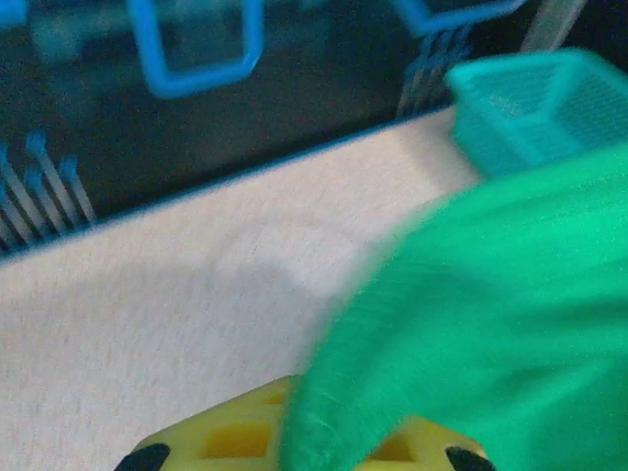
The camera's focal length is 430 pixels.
[request] Estimate how far from the lens the spot at pixel (73,438) is. (Unit: inches) A rough figure will do.
[reply] 15
[request] Which has the lower depth value, the spot at pixel (103,206) or the basket at (547,97)?
[reply] spot at pixel (103,206)
[request] is the spot at pixel (107,110) further away than 7.3 inches from cam
Yes or no?
[reply] yes
